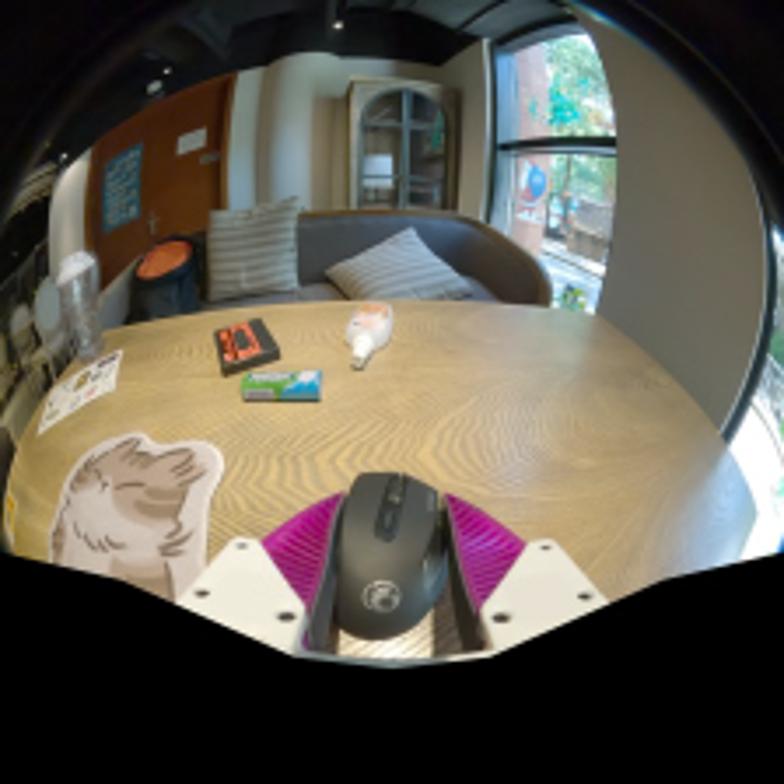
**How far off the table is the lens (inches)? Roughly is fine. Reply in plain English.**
It's 8 inches up.

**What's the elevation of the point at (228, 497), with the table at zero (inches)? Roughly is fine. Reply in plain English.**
It's 0 inches up.

